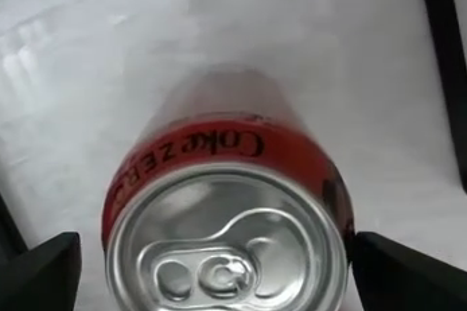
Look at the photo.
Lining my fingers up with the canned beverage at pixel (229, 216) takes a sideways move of 0.3 cm right.
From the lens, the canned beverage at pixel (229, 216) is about 9.8 cm away.
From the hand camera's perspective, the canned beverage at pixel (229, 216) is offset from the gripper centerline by 1.3 cm up.
